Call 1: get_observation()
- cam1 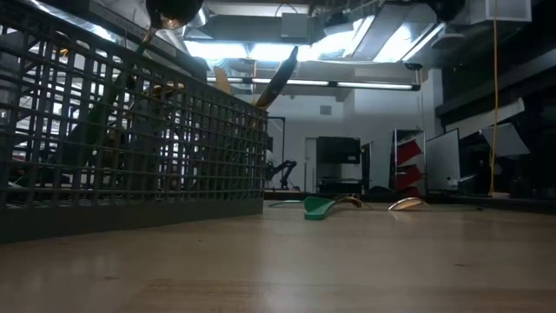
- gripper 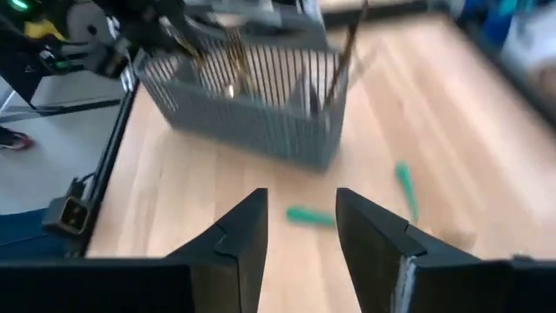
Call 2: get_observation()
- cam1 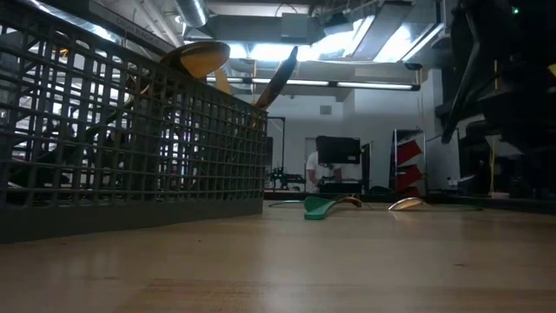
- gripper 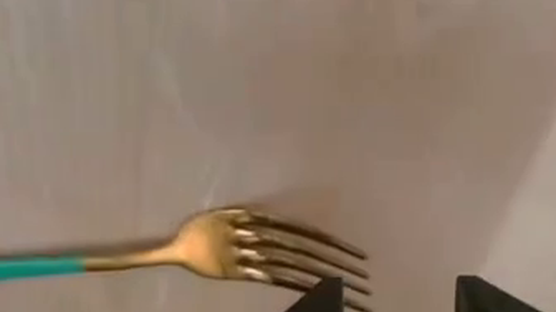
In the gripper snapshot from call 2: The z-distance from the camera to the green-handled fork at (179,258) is 14.8 centimetres.
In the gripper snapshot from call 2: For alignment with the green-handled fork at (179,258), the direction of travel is left.
